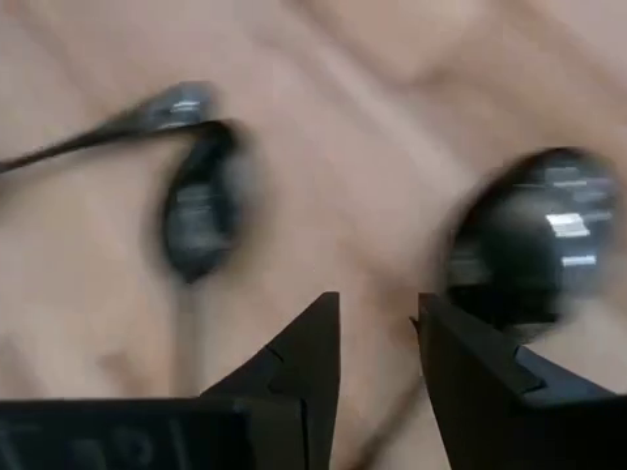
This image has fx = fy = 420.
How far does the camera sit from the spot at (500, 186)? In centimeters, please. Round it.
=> Roughly 13 cm.
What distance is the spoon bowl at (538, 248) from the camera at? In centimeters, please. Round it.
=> Somewhere near 12 cm.
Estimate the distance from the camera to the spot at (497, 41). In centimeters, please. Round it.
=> The spot at (497, 41) sits about 14 cm away.
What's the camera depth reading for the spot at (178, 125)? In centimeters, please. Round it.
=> Close to 19 cm.
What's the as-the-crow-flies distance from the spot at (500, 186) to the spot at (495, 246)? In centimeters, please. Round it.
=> Looks like 2 cm.
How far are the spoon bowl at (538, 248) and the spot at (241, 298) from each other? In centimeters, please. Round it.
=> They're about 11 cm apart.
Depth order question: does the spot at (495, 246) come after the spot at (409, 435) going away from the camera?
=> no
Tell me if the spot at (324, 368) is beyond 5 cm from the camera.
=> yes
